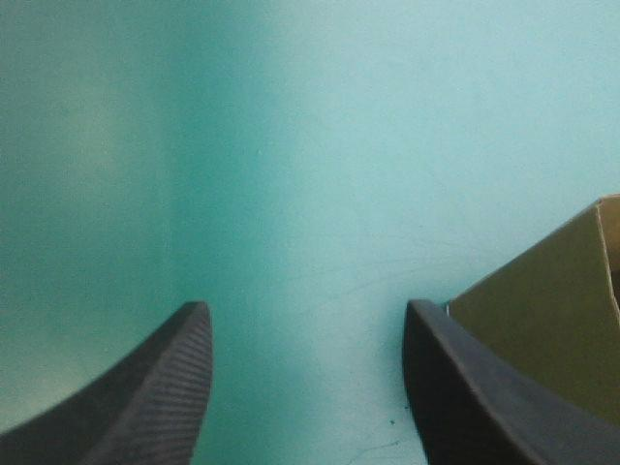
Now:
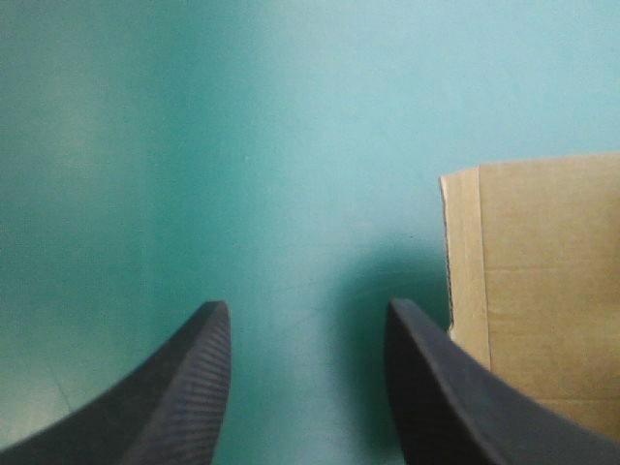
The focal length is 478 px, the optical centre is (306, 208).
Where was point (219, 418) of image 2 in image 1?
on the gripper
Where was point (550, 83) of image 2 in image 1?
[554, 75]
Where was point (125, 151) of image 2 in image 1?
[143, 148]
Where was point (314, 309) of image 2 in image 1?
[325, 296]
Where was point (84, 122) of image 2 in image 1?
[104, 121]
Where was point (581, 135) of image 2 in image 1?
[585, 124]
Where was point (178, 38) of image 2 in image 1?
[192, 39]
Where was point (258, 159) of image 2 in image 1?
[269, 153]
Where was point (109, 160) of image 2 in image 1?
[129, 157]
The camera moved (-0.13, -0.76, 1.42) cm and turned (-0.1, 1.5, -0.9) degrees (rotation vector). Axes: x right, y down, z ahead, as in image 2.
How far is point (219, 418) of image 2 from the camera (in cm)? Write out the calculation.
Match in image 1: it moves with the camera, so can't triangulate
Depth ≈ 10.7 cm
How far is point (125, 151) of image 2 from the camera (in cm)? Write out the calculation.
Match in image 1: (143, 148)
Lens distortion: small
Corrected for the turn = (143, 148) rotated by (0.1, -1.5, 0.9) degrees = (130, 144)
Shift in y = 144 - 151 = -7 px, too small to triangulate
Depth ≈ 36.2 cm
